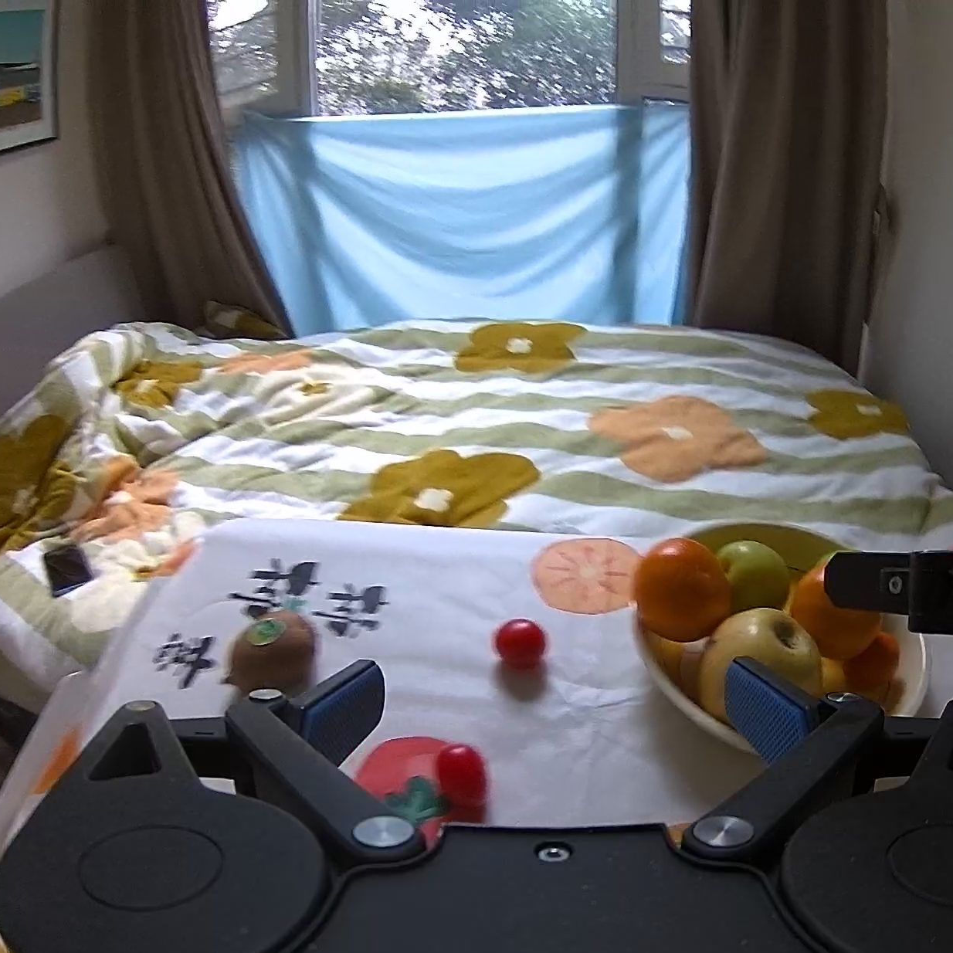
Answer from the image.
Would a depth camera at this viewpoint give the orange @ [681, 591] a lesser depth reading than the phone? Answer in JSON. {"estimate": "yes"}
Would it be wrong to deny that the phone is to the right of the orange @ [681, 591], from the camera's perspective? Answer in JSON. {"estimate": "no"}
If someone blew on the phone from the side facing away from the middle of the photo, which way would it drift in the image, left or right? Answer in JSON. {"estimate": "right"}
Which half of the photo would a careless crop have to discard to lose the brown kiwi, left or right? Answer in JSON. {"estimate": "left"}
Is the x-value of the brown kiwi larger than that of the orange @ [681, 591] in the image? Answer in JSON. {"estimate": "no"}
